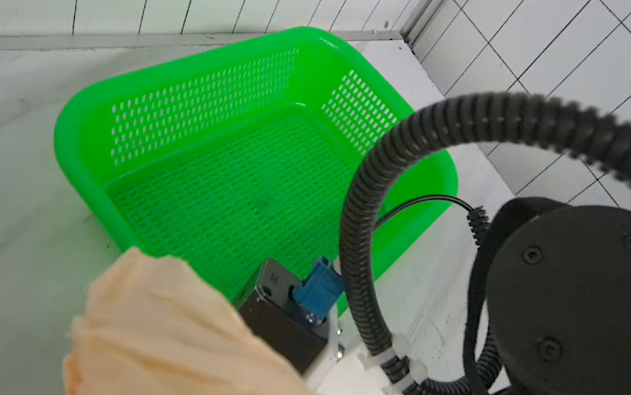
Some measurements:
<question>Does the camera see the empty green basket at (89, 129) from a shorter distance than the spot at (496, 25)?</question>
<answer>yes</answer>
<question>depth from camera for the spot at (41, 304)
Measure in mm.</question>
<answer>395 mm</answer>
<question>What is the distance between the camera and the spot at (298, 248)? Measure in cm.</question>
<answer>52.8 cm</answer>
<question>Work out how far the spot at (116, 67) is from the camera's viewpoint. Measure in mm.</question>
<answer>550 mm</answer>
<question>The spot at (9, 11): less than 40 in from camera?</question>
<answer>yes</answer>
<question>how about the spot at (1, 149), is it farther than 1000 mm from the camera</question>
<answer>no</answer>
